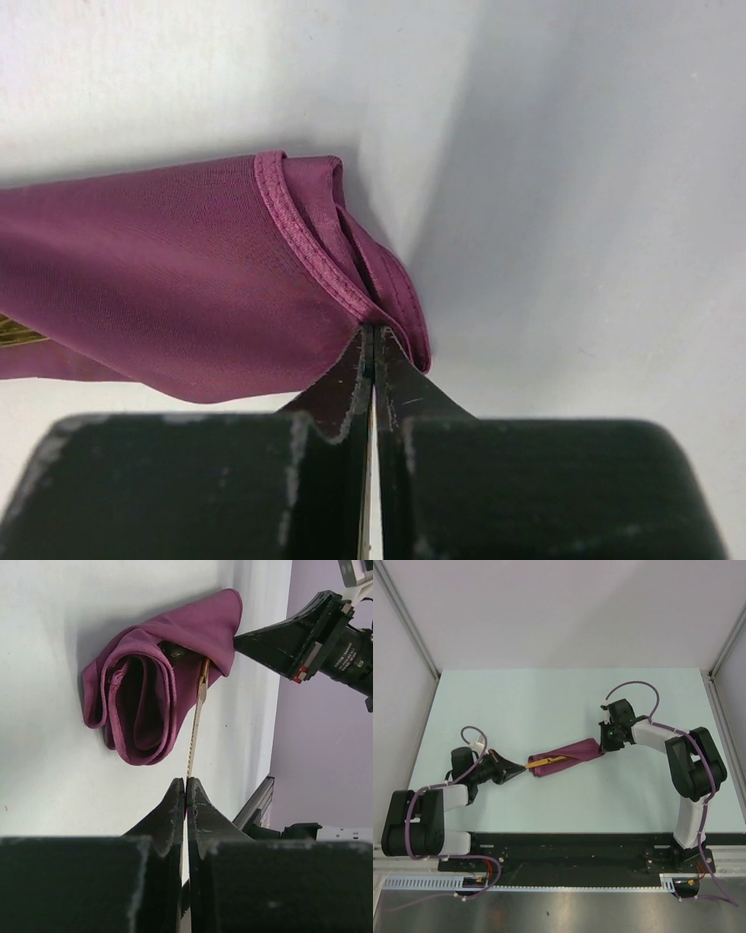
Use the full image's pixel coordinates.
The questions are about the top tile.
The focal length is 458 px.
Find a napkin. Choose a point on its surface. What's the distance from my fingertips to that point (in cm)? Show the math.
Where the fingertips would meet: pixel (374, 335), depth ~ 14.9 cm
Napkin: pixel (175, 291), depth ~ 15.5 cm
Ahead = object depth - fingertip depth = 15.5 - 14.9 = 0.6 cm
Right of the fingertips ~ -6.8 cm
Down from the fingertips ~ -1.4 cm
Distance = sqrt(ahead**2 + right**2 + down**2) = sqrt(0.6**2 + (-6.8)**2 + (-1.4)**2) = 7.0 cm
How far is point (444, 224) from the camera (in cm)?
13.2
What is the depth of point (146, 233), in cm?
14.5
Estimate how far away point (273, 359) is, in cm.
15.5
